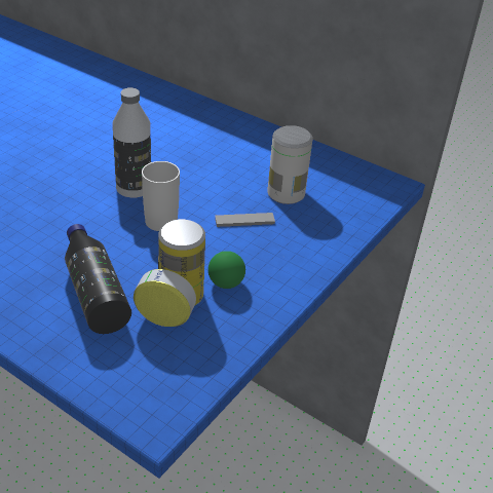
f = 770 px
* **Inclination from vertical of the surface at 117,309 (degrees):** 0
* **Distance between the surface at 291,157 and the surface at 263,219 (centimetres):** 11
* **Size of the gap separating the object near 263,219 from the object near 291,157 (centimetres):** 3
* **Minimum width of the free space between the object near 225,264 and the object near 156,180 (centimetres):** 13
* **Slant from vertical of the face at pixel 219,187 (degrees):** 90
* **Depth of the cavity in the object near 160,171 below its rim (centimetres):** 9
